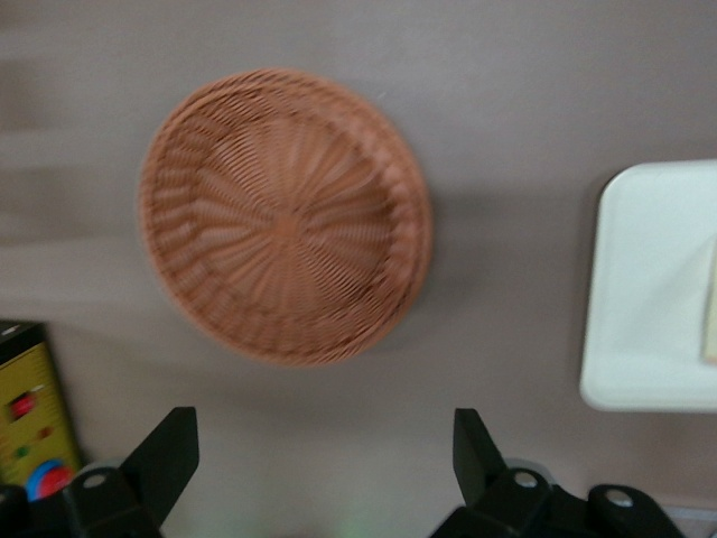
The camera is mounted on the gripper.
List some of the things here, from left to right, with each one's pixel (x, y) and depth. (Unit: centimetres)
- yellow black box: [39, 452], 55.7 cm
- brown wicker basket: [283, 214], 45.9 cm
- white plastic tray: [657, 231], 42.4 cm

